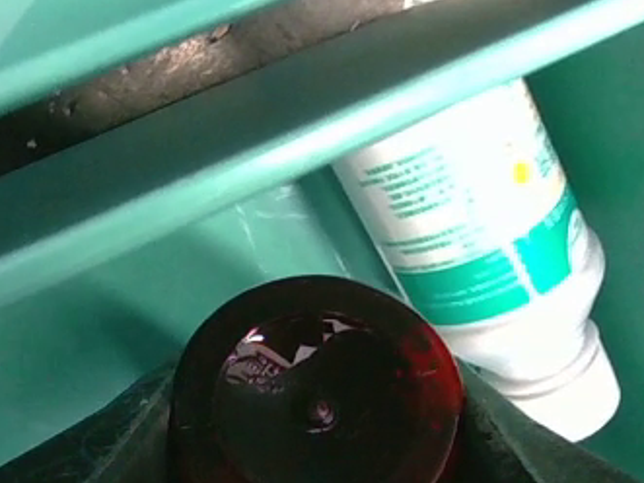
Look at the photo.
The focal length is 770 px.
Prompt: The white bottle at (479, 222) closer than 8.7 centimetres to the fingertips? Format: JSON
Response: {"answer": true}

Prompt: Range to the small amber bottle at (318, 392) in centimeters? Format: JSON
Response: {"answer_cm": 12}

